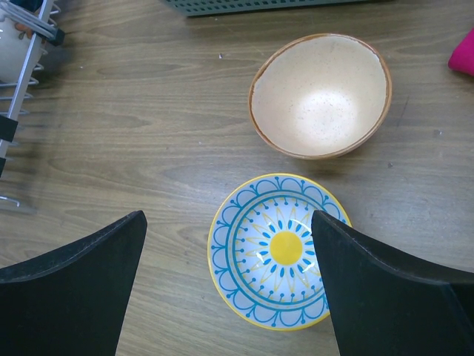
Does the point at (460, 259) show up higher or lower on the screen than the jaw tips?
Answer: In the image, the point at (460, 259) appears lower than the jaw tips.
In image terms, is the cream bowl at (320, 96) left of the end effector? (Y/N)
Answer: N
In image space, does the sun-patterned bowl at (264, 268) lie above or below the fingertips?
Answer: In the image, the sun-patterned bowl at (264, 268) is below the fingertips.
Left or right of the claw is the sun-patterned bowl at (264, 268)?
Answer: Right.
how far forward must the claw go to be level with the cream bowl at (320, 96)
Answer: About 17.0 centimeters along the axis.
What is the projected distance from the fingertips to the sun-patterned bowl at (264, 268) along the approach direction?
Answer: 3.2 centimeters or so.
